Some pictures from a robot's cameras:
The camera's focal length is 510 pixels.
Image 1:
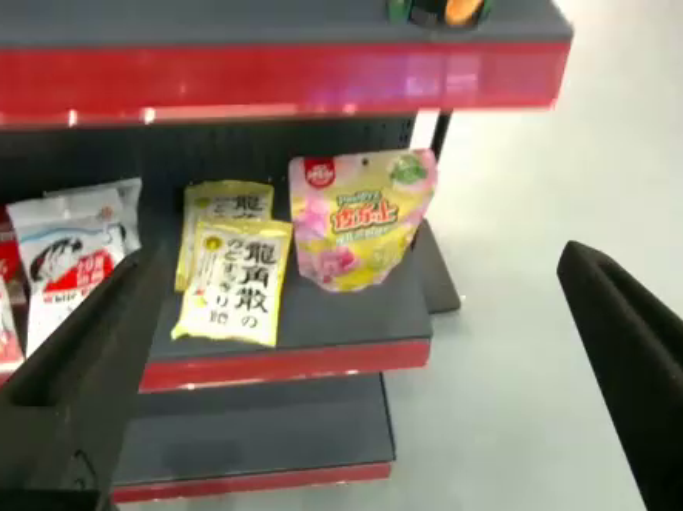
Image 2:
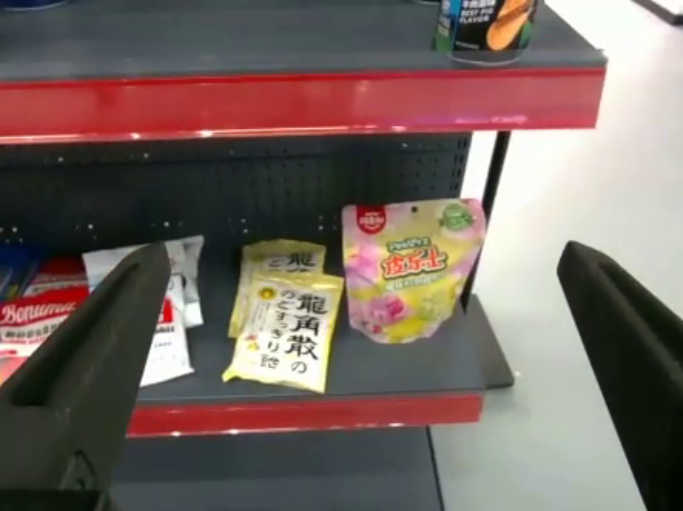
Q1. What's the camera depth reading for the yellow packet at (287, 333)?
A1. 67.0 cm or so.

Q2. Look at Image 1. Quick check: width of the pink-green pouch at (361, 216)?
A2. The pink-green pouch at (361, 216): about 16.2 cm.

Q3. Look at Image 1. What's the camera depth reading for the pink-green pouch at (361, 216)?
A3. Roughly 59.1 cm.

